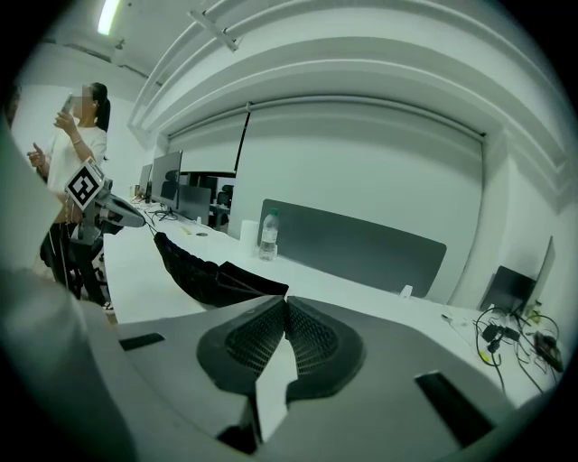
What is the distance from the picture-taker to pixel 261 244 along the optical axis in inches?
22.13

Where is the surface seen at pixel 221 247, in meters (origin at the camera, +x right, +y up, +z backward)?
(-0.311, -0.081, -0.597)

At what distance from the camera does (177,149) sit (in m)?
1.43

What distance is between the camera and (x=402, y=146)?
0.56m

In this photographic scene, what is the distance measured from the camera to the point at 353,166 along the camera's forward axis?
0.69 metres

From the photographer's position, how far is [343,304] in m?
0.37

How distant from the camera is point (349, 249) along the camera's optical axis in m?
0.50

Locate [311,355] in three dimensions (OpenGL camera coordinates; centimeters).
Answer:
(1.4, -8.1, -7.0)

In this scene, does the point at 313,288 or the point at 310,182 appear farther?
the point at 310,182

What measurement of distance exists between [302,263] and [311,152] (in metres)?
0.66

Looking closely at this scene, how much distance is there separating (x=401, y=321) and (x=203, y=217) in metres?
1.09

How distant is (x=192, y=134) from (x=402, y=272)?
2226mm

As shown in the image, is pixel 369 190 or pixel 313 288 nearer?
pixel 313 288

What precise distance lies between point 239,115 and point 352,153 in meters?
1.02

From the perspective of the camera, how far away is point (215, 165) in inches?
43.83

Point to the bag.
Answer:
(203, 276)

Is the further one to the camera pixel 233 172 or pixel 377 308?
pixel 233 172

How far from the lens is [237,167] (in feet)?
3.28
